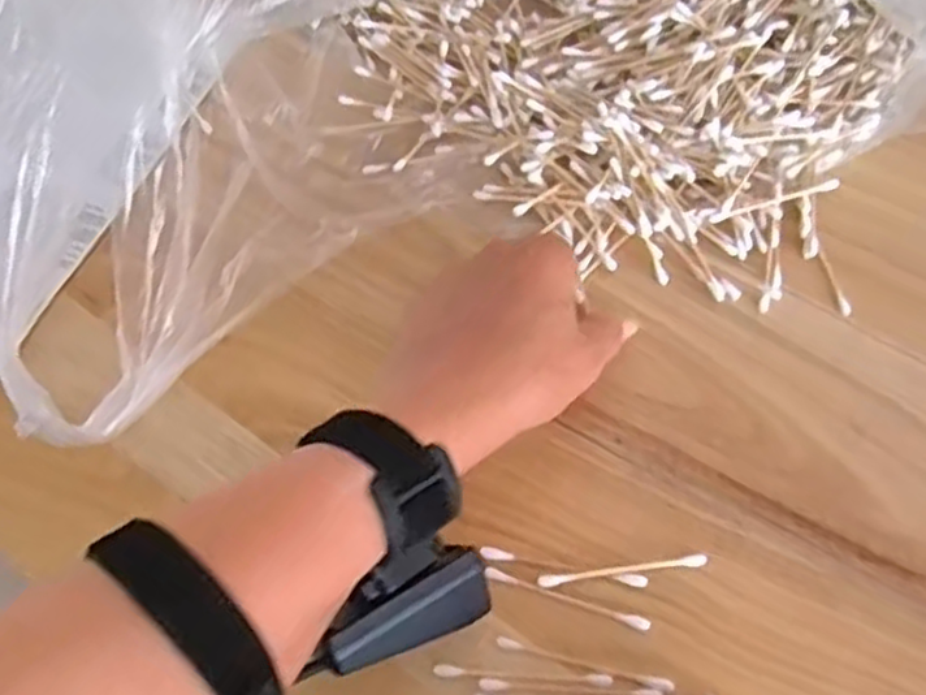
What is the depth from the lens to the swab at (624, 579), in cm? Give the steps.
Edge pixels: (479, 552), (647, 585)
Physical size parallel to the image plane ≈ 7.3 cm
Apparent size = sqrt((647 - 479)^2 + (585 - 552)^2) = 171 px
Focal length ≈ 880 px
Distance from the camera = focal length * physical size / apparent size = 880 * 7.3 / 171 = 37.6 cm
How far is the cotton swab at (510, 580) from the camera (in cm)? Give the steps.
Edge pixels: (486, 572), (650, 627)
Physical size parallel to the image plane ≈ 7.3 cm
Apparent size = sqrt((650 - 486)^2 + (627 - 572)^2) = 173 px
Distance from the camera = focal length * physical size / apparent size = 880 * 7.3 / 173 = 37.1 cm
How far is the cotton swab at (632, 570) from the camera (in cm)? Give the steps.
Edge pixels: (537, 583), (707, 559)
Physical size parallel to the image plane ≈ 7.3 cm
Apparent size = sqrt((707 - 537)^2 + (583 - 559)^2) = 172 px
Distance from the camera = focal length * physical size / apparent size = 880 * 7.3 / 172 = 37.3 cm
